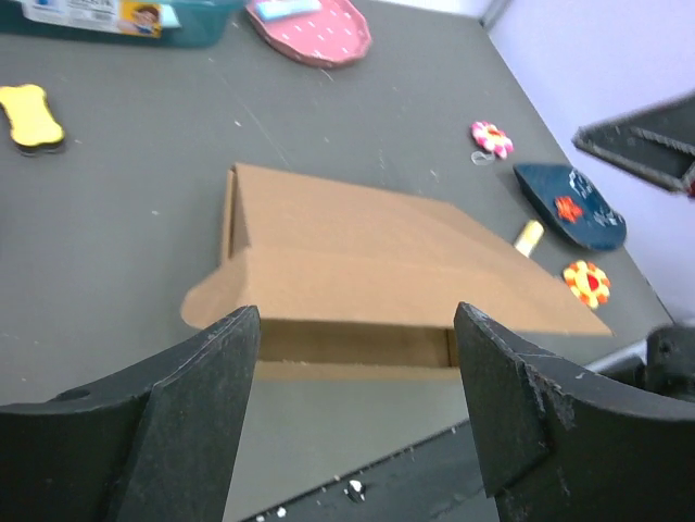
Q1. So how far is the point at <577, 181> from the point at <146, 350>, in mm? Reply in plain English.
A1. roughly 663 millimetres

Q2. How far does the point at <577, 181> lie from the point of view of this shot, in mm? Reply in plain English.
A2. 683 millimetres from the camera.

Q3. How far off is the point at <72, 360> from whoever took this picture, in mm? Reply in plain English.
A3. I'd estimate 329 millimetres.

Q4. Can you tell how far the point at <97, 347> is from the camera, in mm? Reply in plain English.
A4. About 341 millimetres.

Q5. Identify the one closer to the camera: the point at <623, 216> or the point at <387, 280>. Reply in plain English.
A5. The point at <387, 280> is in front.

Q6. What's the z-distance of the point at <108, 223> from the camera, in mm? Reply in plain English.
A6. I'd say 391 millimetres.

